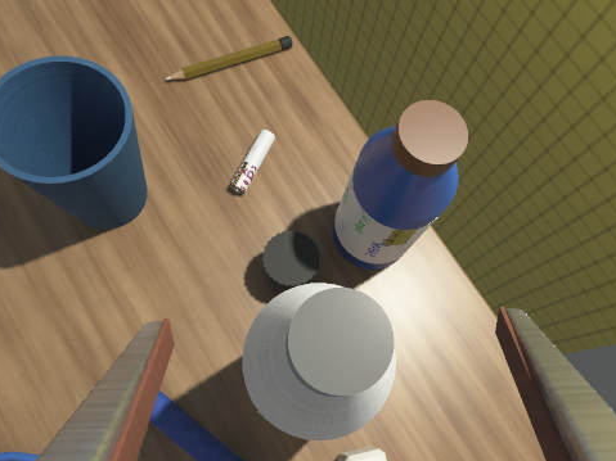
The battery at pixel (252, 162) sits 35.3 centimeters from the camera.
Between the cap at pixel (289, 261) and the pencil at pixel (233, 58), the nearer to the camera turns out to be the cap.
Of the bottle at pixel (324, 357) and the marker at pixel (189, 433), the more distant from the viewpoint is the marker.
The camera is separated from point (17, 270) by 33.1 centimeters.
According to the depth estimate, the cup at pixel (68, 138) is 31.9 centimeters from the camera.
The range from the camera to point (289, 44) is 38.8 centimeters.
